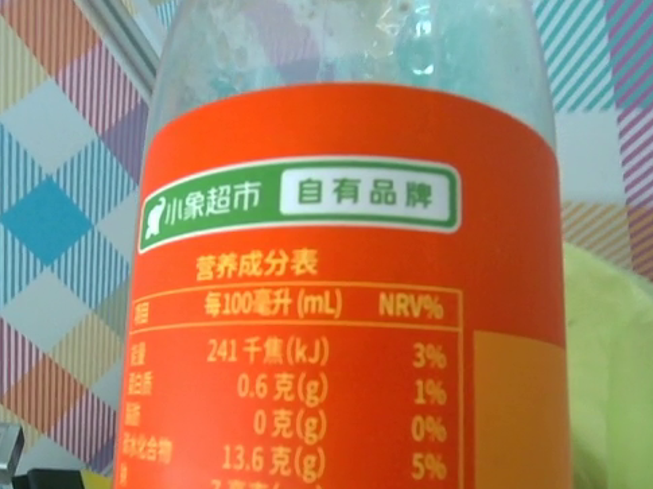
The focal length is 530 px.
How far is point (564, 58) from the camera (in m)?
0.377
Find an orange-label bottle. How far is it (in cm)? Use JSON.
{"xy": [345, 391], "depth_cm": 5.2}
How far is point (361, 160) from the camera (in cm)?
5.6
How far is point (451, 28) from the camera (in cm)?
6.3
